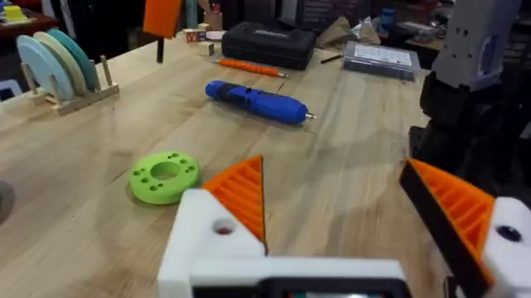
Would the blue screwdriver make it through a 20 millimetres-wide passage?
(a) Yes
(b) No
b

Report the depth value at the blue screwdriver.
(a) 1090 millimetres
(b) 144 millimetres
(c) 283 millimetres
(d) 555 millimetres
d

